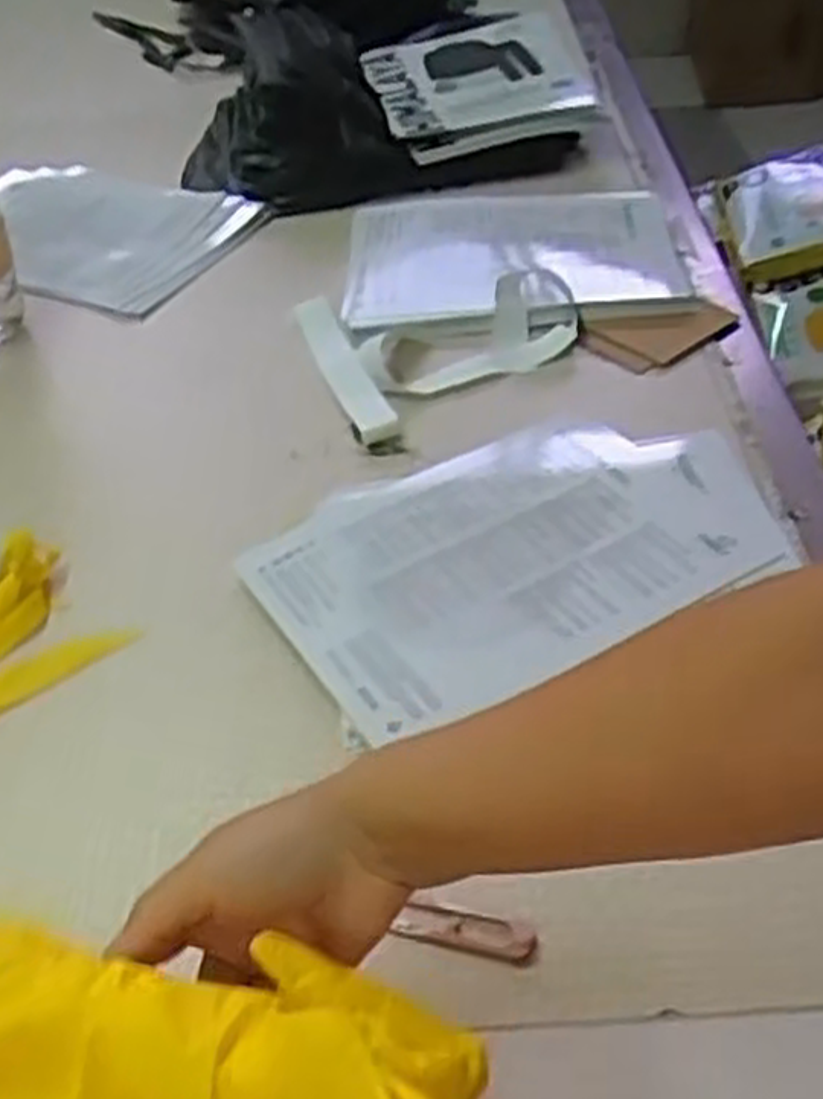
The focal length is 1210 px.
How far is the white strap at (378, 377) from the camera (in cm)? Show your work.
Endpoints: (336, 401), (564, 279)
Physical size ~ 20.3 cm
Size in pixels = sqrt((564 - 336)**2 + (401 - 279)**2) = 259 px
Depth = focal length * physical size / size in pixels = 1210 * 20.3 / 259 = 94.8 cm
